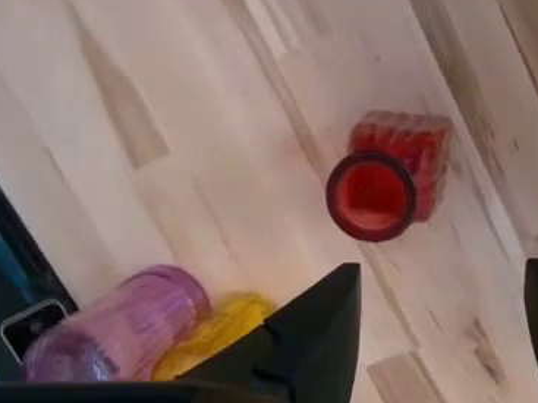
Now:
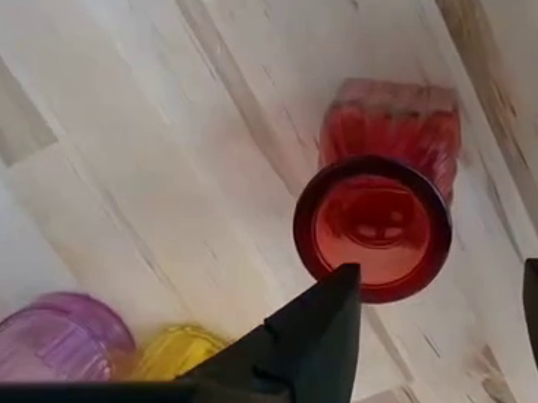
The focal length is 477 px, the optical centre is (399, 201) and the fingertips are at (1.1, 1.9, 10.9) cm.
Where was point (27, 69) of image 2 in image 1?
[154, 103]
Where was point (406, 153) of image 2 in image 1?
[400, 155]
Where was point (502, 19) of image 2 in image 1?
[482, 70]
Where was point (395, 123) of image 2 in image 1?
[395, 137]
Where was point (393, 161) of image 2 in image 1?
[386, 156]
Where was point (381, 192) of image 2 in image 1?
[378, 173]
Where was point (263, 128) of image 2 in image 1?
[310, 144]
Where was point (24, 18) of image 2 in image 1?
[155, 68]
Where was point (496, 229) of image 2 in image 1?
[482, 224]
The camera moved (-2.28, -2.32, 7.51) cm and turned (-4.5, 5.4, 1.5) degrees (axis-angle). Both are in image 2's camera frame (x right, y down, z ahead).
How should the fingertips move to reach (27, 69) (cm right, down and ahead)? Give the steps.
Same point in image 1: (154, 103)
Lens distortion: small
Corrected for the turn = (154, 103) rotated by (4.5, -5.4, -1.5) degrees = (85, 64)
Parallax in x = 85 - 27 = 58 px
Pixels from centre = 85 - 399 = -314 px
Depth = (focal length · move right - pixels from centre · move ahead) / parallax = (477 · (-2.28) - (-314) · 7.51) / 58 = (-1087.56 - (-2358.14)) / 58 = 1270.58 / 58 = 21.9 cm
Right of the camera ≈ -17.4 cm
Down from the camera ≈ -6.1 cm
Offset = (right, down, depth) - fingertips = (-17.4, -6.1, 21.9) - (1.1, 1.9, 10.9) = (-18.5, -8.0, 11.0) cm
If I closed now, would that point be between the fingertips? no
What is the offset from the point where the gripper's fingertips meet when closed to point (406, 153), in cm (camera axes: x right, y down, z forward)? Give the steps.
Same point in image 1: (400, 155)
Lens distortion: small
Corrected for the turn = (400, 155) rotated by (4.5, -5.4, -1.5) degrees = (353, 117)
Parallax in x = 353 - 406 = -53 px
Pixels from centre = 353 - 399 = -46 px
Depth = (focal length · move right - pixels from centre · move ahead) / parallax = (477 · (-2.28) - (-46) · 7.51) / (-53) = (-1087.56 - (-345.46)) / (-53) = -742.1 / (-53) = 14.0 cm
Right of the camera = (x - centre x) · depth / focal length = (406 - 399) · 14.0 / 477 = 0.2 cm
Down from the camera = (y - centre y) · depth / focal length = (153 - 201) · 14.0 / 477 = -1.4 cm
Offset = (right, down, depth) - fingertips = (0.2, -1.4, 14.0) - (1.1, 1.9, 10.9) = (-0.9, -3.3, 3.1) cm
If I closed now, would that point be between the fingertips? no
